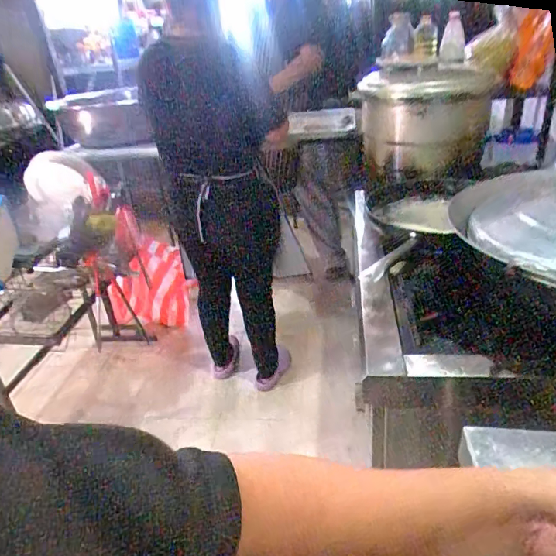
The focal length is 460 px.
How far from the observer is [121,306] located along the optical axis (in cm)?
194.5

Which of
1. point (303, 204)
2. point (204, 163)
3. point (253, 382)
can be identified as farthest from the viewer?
point (303, 204)

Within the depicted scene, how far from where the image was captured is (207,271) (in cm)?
213.7

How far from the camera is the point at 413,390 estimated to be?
29.13 inches

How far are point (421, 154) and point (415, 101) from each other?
15.8 cm

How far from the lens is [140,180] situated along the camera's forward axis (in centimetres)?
178.0

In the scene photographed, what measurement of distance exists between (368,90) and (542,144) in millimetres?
687

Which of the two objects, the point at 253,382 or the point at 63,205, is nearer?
the point at 63,205

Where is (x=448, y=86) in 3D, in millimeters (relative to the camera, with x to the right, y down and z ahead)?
(486, -545, 1298)

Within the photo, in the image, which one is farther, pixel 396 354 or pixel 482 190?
pixel 482 190

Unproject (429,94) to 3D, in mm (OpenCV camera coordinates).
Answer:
(424, -513, 1279)

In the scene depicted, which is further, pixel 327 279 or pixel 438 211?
pixel 327 279

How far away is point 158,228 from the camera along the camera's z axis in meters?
2.034

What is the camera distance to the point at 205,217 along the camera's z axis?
1.853m

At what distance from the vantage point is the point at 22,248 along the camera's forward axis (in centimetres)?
132.1

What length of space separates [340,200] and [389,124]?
1.551 meters

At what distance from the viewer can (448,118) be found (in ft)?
4.361

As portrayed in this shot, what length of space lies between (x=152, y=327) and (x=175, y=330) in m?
0.121

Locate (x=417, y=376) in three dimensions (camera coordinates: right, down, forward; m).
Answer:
(0.224, 0.159, 0.733)

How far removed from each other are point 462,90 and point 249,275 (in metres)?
1.122

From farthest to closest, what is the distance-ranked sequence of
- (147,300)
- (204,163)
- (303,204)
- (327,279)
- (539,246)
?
(303,204), (327,279), (147,300), (204,163), (539,246)

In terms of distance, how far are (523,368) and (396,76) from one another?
42.93 inches

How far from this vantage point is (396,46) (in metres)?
1.643
